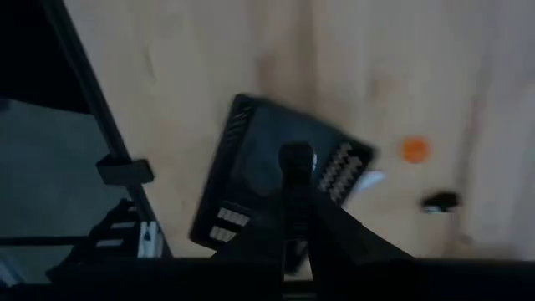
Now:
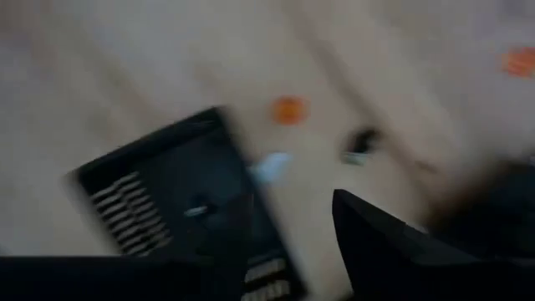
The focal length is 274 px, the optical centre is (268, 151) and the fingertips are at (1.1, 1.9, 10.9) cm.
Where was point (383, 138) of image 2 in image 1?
[456, 205]
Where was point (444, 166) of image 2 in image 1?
[477, 244]
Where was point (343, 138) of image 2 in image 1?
[431, 190]
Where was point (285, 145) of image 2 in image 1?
[389, 170]
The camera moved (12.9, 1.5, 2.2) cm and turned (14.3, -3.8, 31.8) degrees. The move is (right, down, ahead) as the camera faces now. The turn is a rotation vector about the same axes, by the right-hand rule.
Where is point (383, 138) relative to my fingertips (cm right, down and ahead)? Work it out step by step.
Match in image 1: (456, 205)
Lens distortion: small
Without the rotation = (456, 205) rotated by (-14.3, 3.8, -31.8) degrees = (510, 156)
Shift in x = 510 − 383 = 127 px
Pixels from centre = 510 − 268 = 242 px
Depth = (focal length × move right − pixels from centre × move ahead) ÷ shift = (274 × 12.9 − 242 × 2.2) ÷ 127 = (3534.6 − 532.4) ÷ 127 = 3002.2 ÷ 127 = 23.6 cm
Right of the camera = (x − centre x) × depth ÷ focal length = (383 − 268) × 23.6 ÷ 274 = 9.9 cm
Down from the camera = (y − centre y) × depth ÷ focal length = (138 − 151) × 23.6 ÷ 274 = -1.1 cm
From the fingertips = (right, down, depth) − fingertips = (9.9, -1.1, 23.6) − (1.1, 1.9, 10.9) = (8.8, -3.0, 12.7) cm
Between the fingers? no
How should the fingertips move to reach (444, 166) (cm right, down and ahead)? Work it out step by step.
Match in image 1: (477, 244)
Lens distortion: small
Without the rotation = (477, 244) rotated by (-14.3, 3.8, -31.8) degrees = (562, 179)
Shift in x = 562 − 444 = 118 px
Pixels from centre = 562 − 268 = 294 px
Depth = (focal length × move right − pixels from centre × move ahead) ÷ shift = (274 × 12.9 − 294 × 2.2) ÷ 118 = (3534.6 − 646.8) ÷ 118 = 2887.8 ÷ 118 = 24.5 cm
Right of the camera ≈ 16.0 cm
Down from the camera ≈ 1.3 cm
From the fingertips = (right, down, depth) − fingertips = (16.0, 1.3, 24.5) − (1.1, 1.9, 10.9) = (14.9, -0.6, 13.6) cm
Between the fingers? no
